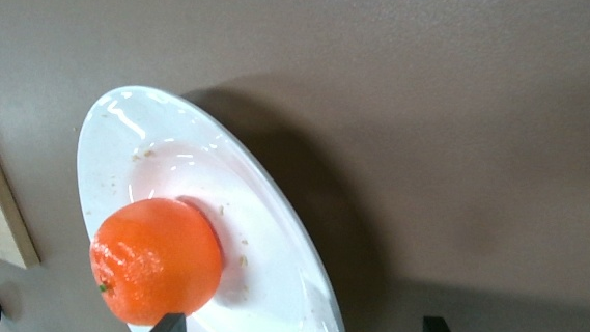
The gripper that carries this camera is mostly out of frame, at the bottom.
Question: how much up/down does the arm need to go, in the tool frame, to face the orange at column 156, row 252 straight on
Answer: Up: 17 millimeters

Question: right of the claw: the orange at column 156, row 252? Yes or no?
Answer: No

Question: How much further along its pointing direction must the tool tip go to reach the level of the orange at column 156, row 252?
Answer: Roughly 44 millimeters

